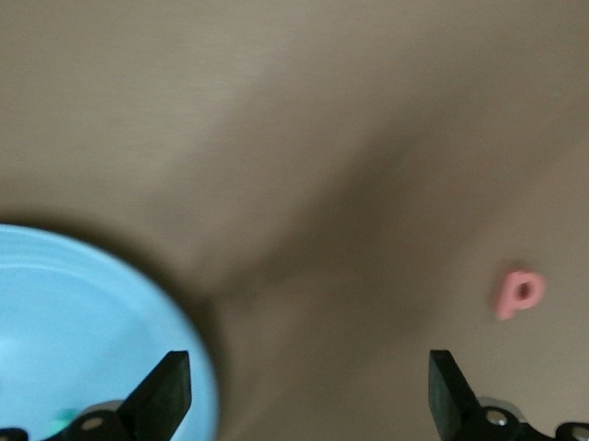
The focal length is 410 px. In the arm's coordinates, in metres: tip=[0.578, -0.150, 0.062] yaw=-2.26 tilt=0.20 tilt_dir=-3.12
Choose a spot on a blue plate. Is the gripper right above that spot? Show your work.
Blue plate: at (73, 316)
Where the gripper would land: (302, 287)
Gap right in the image ~ -0.121 m
Gap up in the image ~ -0.005 m
Image right, in the arm's axes = (cos(yaw), sin(yaw)) = (cos(-2.26), sin(-2.26)) = (-0.636, -0.772)
Image up, in the arm's axes = (-sin(yaw), cos(yaw)) = (0.772, -0.636)
Move = gap right * image right + gap up * image up = -0.121 * (-0.636, -0.772) + (-0.005) * (0.772, -0.636) = (0.073, 0.097) m
New position = tip + move = (0.578, -0.150) + (0.073, 0.097) = (0.651, -0.053) m
Distance to move = sqrt(0.073**2 + 0.097**2) = 0.121 m
Lined up (within 0.02 m)? 0.121 >= 0.02, so no
